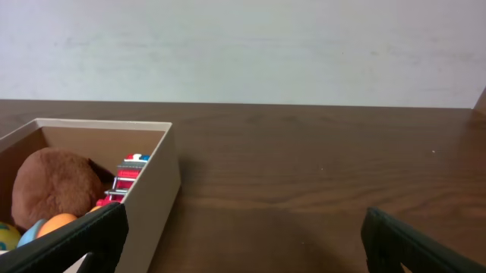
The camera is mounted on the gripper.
Query: How much approach distance remains between the fingertips and the plush (m)? Tell me briefly.
Result: About 0.133 m.
Query: how much do we shift the wrist sideways to center the fingers on the plush
[m] Answer in a sentence.
Result: It comes to 0.194 m to the left.
